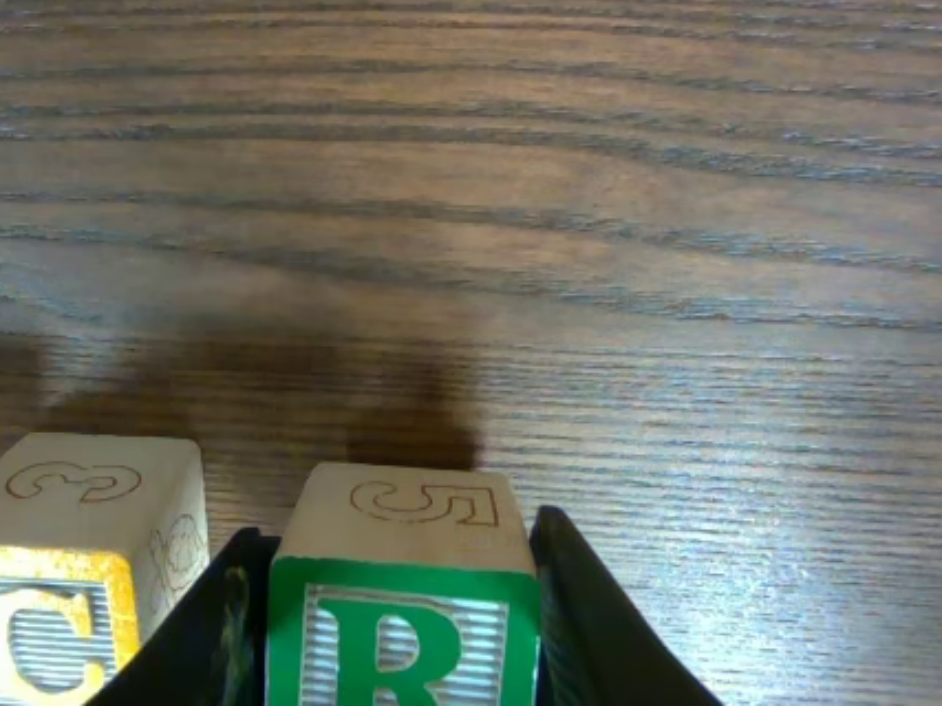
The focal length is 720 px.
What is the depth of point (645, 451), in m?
0.112
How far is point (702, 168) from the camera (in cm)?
9.9
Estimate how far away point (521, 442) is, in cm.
11.3
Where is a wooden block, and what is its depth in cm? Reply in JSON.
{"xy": [404, 583], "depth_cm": 7.8}
